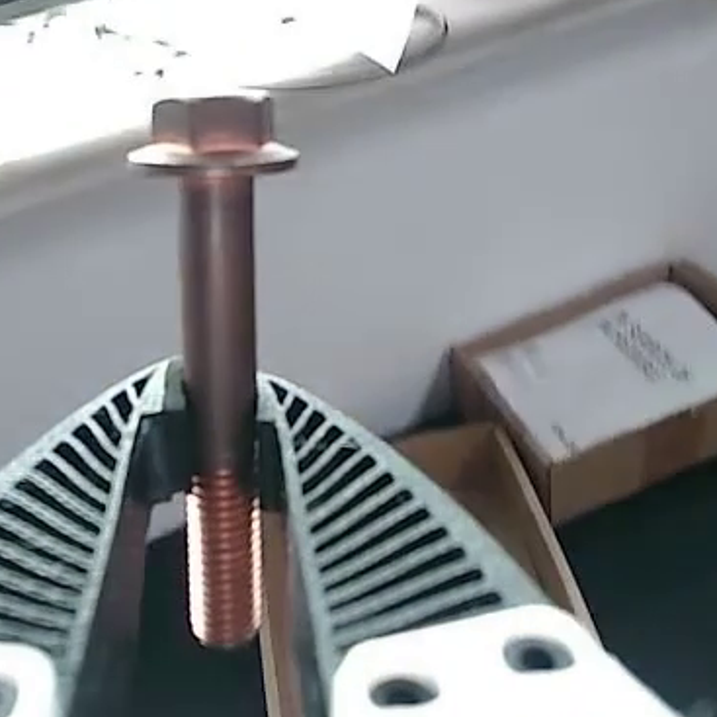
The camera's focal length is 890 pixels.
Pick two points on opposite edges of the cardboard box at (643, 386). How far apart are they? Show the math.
Actual size ≈ 13.3 cm
Edges: (600, 285), (679, 470)
Size in the image = √((679 - 600)² + (470 - 285)²) = 201 px
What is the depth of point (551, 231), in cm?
56.7
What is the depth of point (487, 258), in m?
0.555
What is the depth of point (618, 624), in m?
0.452
